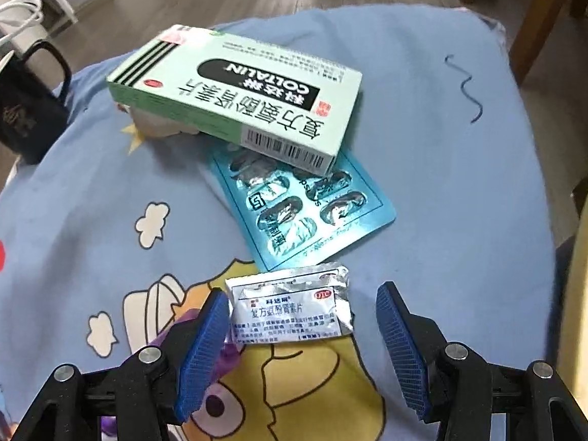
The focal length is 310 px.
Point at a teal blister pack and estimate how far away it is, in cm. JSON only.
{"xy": [297, 216], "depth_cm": 14.3}
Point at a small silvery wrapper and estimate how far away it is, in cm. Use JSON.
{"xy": [299, 304], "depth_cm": 12.0}
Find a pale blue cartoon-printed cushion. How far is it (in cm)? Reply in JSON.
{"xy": [110, 237], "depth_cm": 18.2}
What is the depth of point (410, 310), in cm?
12.1
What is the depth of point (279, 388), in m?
0.124
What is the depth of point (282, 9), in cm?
66.9
